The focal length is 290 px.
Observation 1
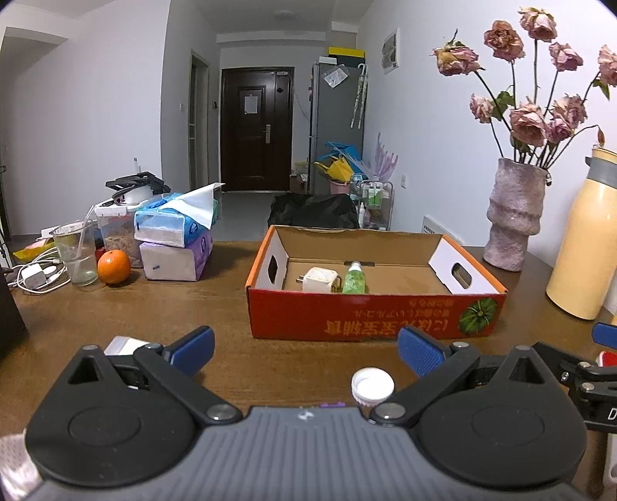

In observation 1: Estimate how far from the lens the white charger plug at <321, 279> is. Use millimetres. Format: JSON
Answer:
{"answer_mm": 404}
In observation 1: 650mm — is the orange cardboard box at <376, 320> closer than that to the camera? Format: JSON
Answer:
{"answer": true}
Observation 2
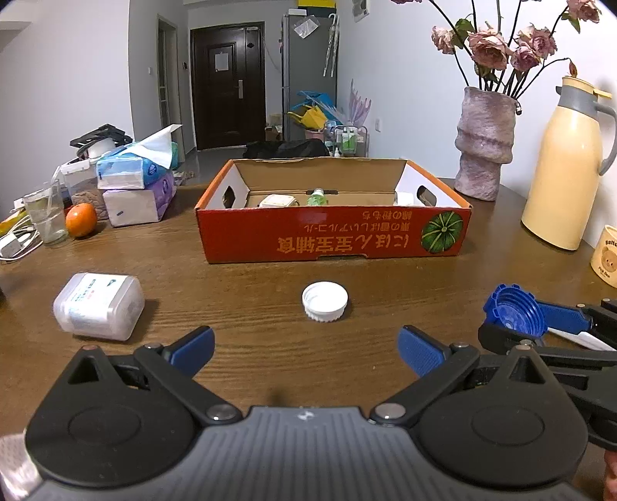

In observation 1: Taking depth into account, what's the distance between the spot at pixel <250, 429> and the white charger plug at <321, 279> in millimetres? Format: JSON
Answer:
{"answer_mm": 353}
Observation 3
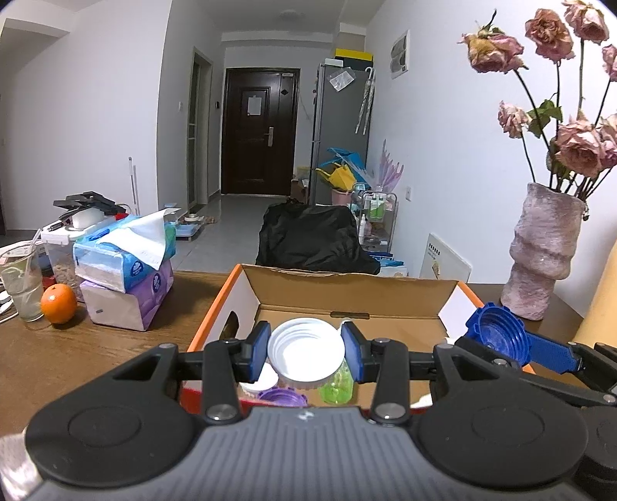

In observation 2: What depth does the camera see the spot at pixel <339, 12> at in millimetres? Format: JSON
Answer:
{"answer_mm": 2061}
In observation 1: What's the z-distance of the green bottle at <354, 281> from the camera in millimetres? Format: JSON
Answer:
{"answer_mm": 403}
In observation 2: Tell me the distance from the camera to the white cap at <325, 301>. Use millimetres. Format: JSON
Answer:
{"answer_mm": 255}
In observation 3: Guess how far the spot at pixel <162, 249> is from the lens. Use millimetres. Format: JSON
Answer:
{"answer_mm": 357}
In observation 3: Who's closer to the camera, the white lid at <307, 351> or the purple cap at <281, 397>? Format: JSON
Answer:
{"answer": "white lid"}
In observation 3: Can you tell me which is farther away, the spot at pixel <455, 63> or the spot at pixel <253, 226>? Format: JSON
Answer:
{"answer": "spot at pixel <253, 226>"}
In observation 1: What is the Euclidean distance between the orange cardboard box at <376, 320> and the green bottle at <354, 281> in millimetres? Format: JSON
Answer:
{"answer_mm": 96}
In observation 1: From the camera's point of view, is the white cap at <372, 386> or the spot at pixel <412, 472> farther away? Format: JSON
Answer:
{"answer": "white cap at <372, 386>"}
